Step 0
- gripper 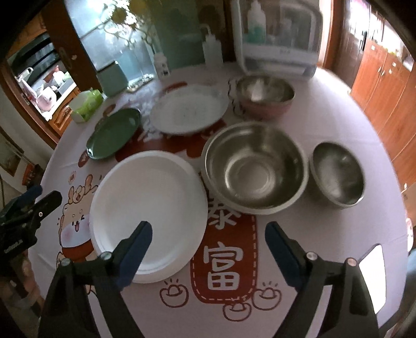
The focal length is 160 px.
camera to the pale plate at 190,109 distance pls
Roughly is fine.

13 in.

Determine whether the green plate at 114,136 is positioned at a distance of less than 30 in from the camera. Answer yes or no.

Yes.

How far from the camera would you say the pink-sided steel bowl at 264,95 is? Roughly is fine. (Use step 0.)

12 in.

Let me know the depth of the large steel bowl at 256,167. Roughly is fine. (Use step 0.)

10 in.

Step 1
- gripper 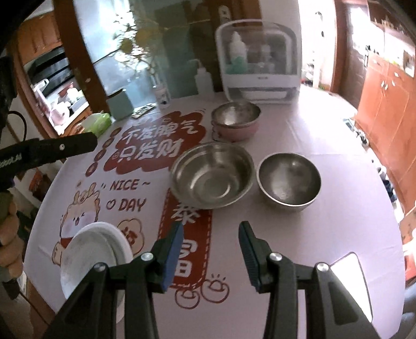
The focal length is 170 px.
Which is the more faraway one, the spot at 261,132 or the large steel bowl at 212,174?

The spot at 261,132.

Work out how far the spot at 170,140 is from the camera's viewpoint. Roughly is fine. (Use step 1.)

18 in.

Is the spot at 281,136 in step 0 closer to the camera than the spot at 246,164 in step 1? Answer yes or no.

Yes.

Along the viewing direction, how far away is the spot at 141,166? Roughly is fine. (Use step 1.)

16 in.

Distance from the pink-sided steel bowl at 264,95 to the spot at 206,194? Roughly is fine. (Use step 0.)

10 in.

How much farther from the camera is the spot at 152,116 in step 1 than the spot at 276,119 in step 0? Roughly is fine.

12 in.

